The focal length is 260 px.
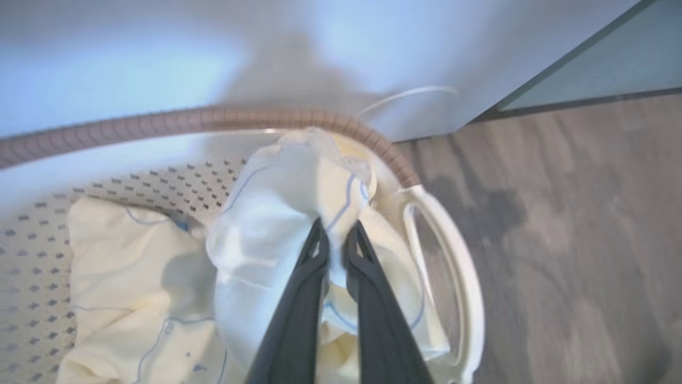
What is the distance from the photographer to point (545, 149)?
412 mm

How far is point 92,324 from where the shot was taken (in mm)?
198

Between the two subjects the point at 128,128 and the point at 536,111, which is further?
the point at 536,111

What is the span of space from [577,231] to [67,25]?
55.2cm

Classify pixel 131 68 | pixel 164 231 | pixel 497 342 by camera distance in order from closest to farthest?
1. pixel 131 68
2. pixel 164 231
3. pixel 497 342

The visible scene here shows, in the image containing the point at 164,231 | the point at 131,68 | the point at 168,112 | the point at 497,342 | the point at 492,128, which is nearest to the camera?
the point at 131,68

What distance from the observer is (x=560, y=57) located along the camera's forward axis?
0.655 ft

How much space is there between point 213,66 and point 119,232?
176 mm

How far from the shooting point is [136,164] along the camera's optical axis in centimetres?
17.0

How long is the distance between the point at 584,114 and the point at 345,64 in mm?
538

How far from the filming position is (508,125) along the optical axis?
40.6 cm

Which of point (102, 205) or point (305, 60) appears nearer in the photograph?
point (305, 60)

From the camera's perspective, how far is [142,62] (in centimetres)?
10.9

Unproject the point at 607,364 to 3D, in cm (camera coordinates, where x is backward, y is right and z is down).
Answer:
(-33.6, 37.0, 24.5)

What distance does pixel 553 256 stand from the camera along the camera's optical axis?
14.16 inches

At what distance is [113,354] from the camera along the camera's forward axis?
0.610 feet

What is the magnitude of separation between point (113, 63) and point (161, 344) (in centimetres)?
19.8

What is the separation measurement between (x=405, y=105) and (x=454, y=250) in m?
0.141

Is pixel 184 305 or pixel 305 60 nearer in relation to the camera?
pixel 305 60

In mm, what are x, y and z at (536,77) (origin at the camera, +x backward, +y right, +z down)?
(-228, 175, -98)

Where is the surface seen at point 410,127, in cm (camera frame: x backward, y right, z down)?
(-27.7, 7.4, -6.2)

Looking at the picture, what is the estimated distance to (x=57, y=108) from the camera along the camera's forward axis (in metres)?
0.120

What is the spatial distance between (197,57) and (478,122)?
391mm
